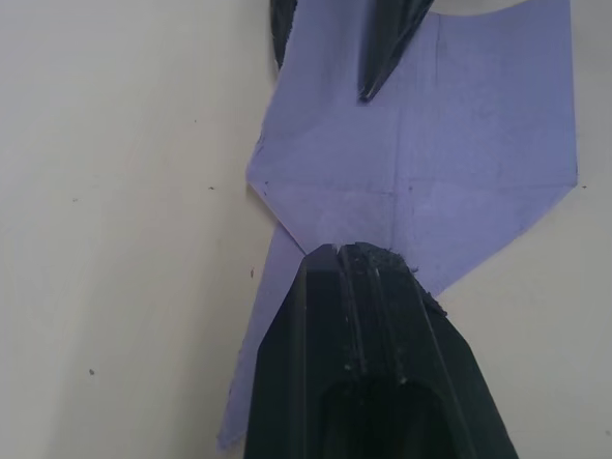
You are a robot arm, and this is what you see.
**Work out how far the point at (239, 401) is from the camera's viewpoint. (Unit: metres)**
0.09 metres, roughly.

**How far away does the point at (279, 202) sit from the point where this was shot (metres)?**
Depth: 0.11 metres.

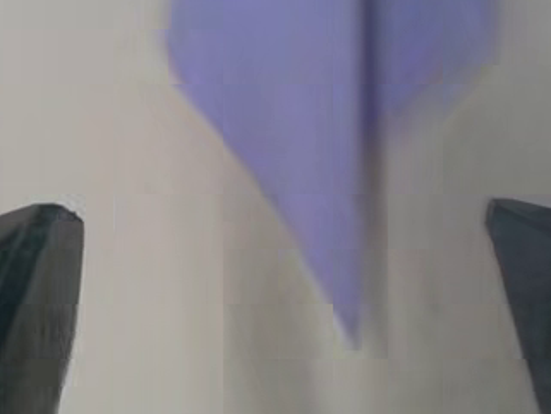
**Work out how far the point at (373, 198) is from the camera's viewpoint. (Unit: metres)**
0.16 metres, roughly.

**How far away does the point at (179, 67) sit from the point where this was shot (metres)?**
Depth: 0.21 metres.

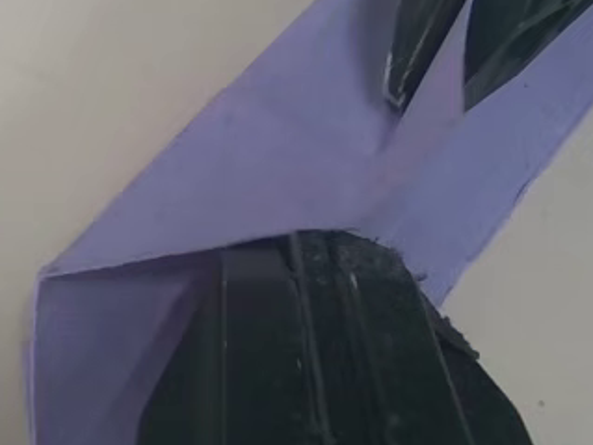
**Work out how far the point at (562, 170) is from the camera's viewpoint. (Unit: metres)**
0.12 metres, roughly.

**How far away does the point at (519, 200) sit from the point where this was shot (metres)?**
Depth: 0.11 metres.

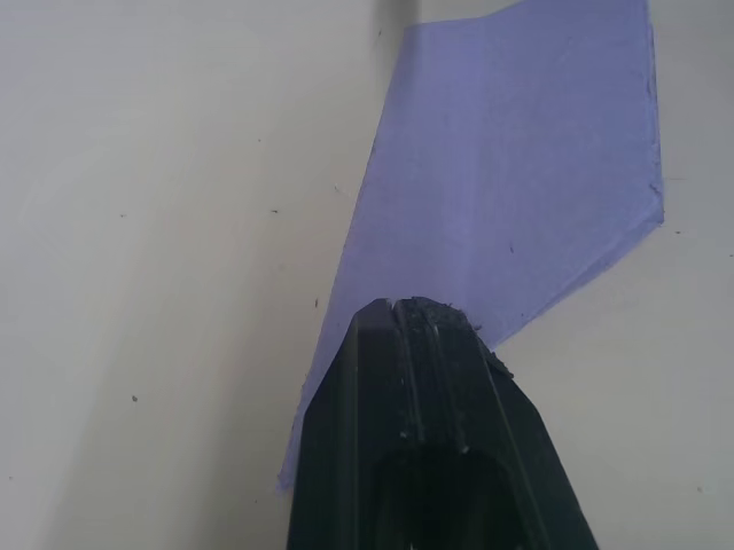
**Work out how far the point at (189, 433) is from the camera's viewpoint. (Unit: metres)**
0.10 metres, roughly.

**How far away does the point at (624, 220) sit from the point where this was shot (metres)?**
Depth: 0.10 metres.

